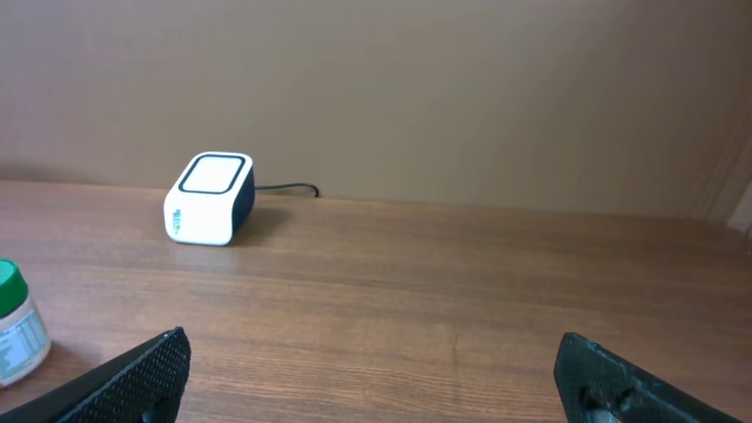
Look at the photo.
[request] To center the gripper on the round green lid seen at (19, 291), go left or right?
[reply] Left, that's it.
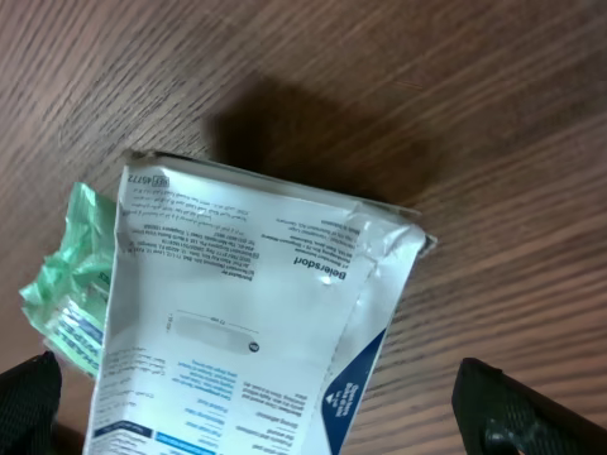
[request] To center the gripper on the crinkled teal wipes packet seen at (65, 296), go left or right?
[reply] Left, that's it.
